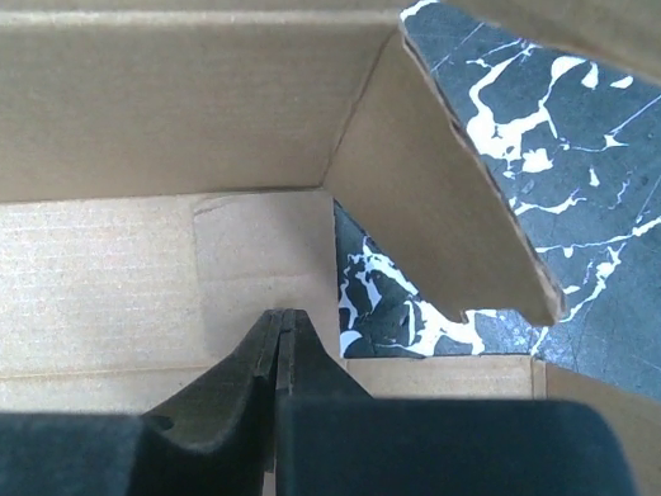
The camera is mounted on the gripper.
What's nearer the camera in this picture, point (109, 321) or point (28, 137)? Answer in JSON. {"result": "point (28, 137)"}
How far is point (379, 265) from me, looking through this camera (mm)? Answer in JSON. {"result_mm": 156}
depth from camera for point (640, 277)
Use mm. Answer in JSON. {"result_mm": 148}
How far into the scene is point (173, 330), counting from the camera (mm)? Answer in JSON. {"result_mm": 152}
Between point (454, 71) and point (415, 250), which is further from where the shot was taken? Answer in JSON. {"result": "point (454, 71)"}
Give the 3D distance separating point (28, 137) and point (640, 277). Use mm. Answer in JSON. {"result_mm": 148}
